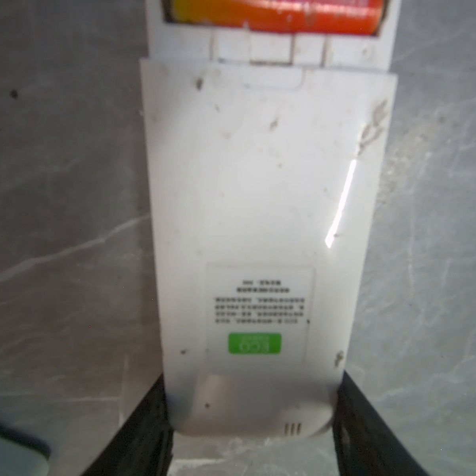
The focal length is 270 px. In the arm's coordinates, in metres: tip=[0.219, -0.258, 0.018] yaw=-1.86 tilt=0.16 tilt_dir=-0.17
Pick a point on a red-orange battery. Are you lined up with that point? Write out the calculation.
Red-orange battery: at (343, 17)
Going straight down, the gripper lands at: (251, 387)
Error right in the picture ≈ 0.019 m
Error up in the picture ≈ 0.100 m
Picture right, in the arm's axes = (cos(yaw), sin(yaw)) = (cos(-1.86), sin(-1.86)) = (-0.285, -0.958)
Picture up, in the arm's axes = (-sin(yaw), cos(yaw)) = (0.958, -0.285)
Move = error right · picture right + error up · picture up = 0.019 · (-0.285, -0.958) + 0.100 · (0.958, -0.285) = (0.090, -0.047) m
Goal = tip + move = (0.219, -0.258) + (0.090, -0.047) = (0.309, -0.305) m
Length of the move = √(0.090² + (-0.047)²) = 0.102 m
Lined up (within 0.02 m)? 0.102 ≥ 0.02, so no
